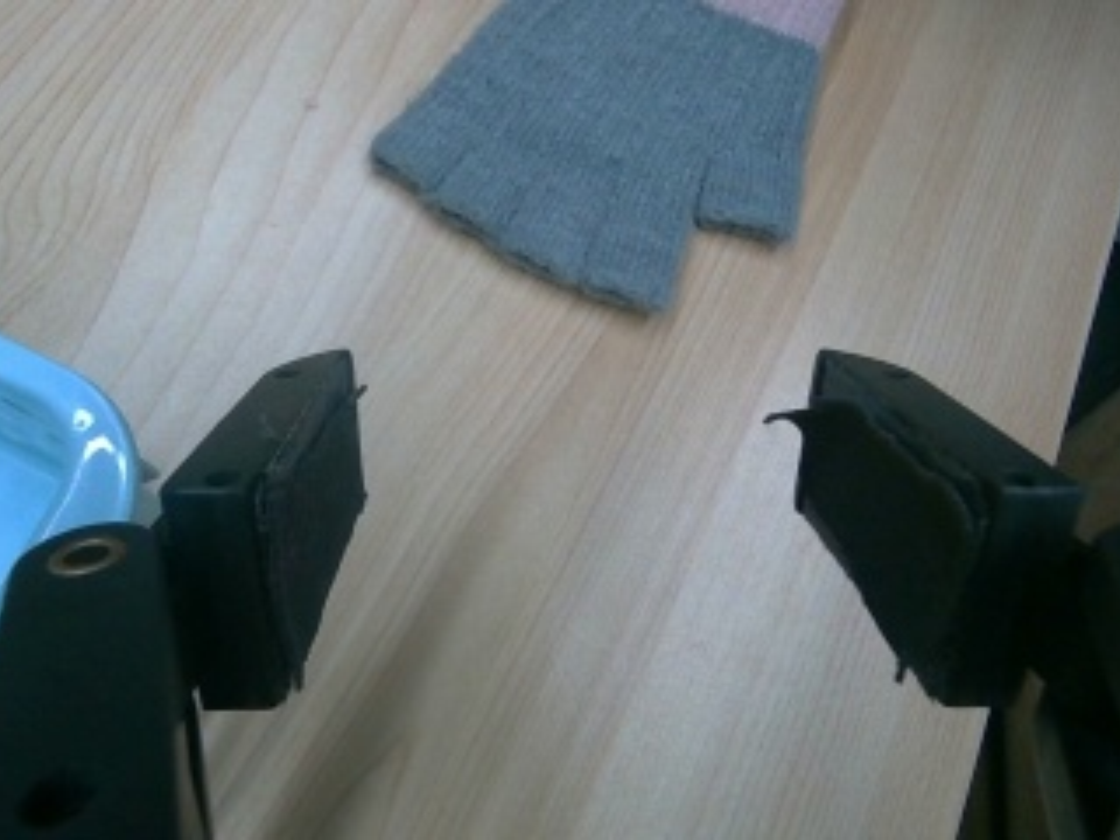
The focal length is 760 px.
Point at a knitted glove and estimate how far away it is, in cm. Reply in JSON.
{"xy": [607, 131], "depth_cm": 22.5}
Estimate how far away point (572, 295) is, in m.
0.209
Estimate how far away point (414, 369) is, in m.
0.196
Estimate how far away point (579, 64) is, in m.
0.232
